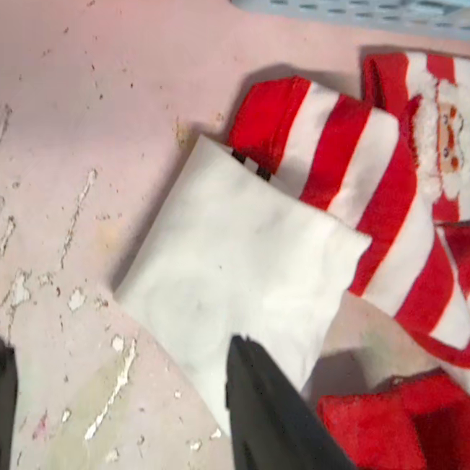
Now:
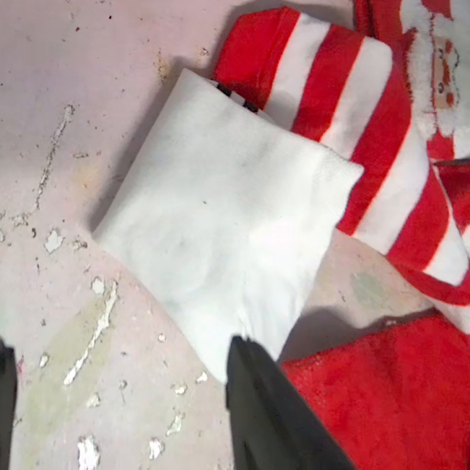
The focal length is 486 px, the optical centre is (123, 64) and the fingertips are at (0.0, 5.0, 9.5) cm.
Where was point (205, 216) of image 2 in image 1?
[221, 280]
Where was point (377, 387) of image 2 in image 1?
[384, 441]
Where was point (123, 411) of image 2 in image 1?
[140, 465]
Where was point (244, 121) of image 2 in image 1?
[257, 190]
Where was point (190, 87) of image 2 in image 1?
[207, 155]
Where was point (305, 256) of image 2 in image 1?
[315, 320]
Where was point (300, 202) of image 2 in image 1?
[311, 269]
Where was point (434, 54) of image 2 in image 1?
[439, 120]
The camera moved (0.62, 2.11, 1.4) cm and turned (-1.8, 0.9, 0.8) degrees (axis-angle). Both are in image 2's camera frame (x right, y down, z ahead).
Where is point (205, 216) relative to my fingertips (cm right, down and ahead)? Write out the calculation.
In image 1: (221, 280)
Lens distortion: small, but non-square pixels can throw off triangulation
Depth ≈ 18.9 cm
Right of the camera ≈ 3.2 cm
Down from the camera ≈ 5.5 cm
From the fingertips = (right, down, depth) − fingertips = (3.2, 5.5, 18.9) − (0.0, 5.0, 9.5) = (3.2, 0.5, 9.4) cm
Between the fingers? no
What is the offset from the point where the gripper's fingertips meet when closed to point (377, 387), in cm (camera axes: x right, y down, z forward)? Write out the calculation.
In image 1: (384, 441)
Lens distortion: small, but non-square pixels can throw off triangulation
Depth ≈ 20.7 cm
Right of the camera ≈ 10.9 cm
Down from the camera ≈ 12.9 cm
From the fingertips = (right, down, depth) − fingertips = (10.9, 12.9, 20.7) − (0.0, 5.0, 9.5) = (10.9, 7.9, 11.2) cm
Between the fingers? no
